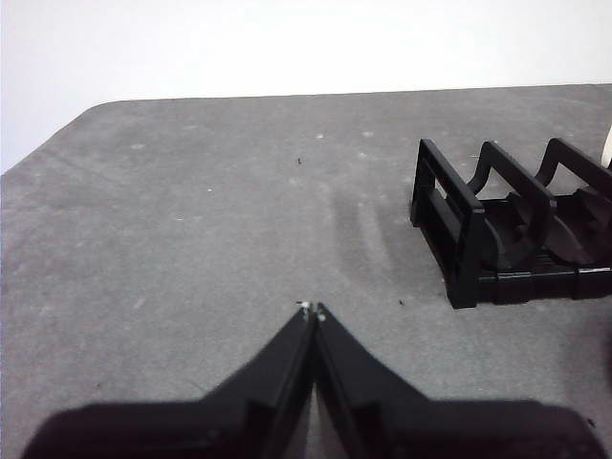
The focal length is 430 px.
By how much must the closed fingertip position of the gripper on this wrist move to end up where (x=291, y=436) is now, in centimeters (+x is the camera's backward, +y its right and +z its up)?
(4.5, -0.4, -1.5)

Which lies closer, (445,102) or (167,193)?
(167,193)

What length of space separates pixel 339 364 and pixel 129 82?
0.755 m

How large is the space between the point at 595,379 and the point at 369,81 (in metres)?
0.602

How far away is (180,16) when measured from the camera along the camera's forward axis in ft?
2.220

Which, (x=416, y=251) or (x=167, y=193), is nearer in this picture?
(x=416, y=251)

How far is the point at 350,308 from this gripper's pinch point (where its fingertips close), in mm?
174

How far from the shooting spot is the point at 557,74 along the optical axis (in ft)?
2.481

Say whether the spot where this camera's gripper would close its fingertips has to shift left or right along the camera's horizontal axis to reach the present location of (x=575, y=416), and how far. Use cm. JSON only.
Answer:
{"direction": "right", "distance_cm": 3.3}

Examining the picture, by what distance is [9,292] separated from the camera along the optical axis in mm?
323

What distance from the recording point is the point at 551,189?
17.48 inches

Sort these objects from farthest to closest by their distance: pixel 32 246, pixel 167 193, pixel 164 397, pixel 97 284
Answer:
pixel 167 193
pixel 32 246
pixel 97 284
pixel 164 397

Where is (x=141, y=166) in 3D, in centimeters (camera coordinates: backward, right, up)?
(-50.4, -19.9, 7.3)

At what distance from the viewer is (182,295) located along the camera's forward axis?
1.037ft

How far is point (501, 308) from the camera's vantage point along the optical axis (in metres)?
0.300

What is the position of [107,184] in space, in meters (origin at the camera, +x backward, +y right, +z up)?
(-0.470, -0.221, 0.050)

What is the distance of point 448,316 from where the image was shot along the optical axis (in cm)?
29.5

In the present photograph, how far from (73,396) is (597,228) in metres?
0.388

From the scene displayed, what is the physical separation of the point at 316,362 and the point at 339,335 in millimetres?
11

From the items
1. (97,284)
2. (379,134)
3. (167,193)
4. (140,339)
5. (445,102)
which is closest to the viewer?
(140,339)

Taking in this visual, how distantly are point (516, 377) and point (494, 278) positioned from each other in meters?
0.068

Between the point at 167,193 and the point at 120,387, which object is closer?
the point at 120,387

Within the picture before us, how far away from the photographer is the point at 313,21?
69.0cm

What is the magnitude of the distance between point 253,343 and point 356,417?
0.217 meters

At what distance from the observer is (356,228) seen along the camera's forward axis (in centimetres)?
38.8

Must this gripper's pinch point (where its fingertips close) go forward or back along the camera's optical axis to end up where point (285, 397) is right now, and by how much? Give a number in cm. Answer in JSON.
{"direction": "back", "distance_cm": 5.3}

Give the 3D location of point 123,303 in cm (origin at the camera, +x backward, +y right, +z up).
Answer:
(-31.0, -13.5, -5.2)
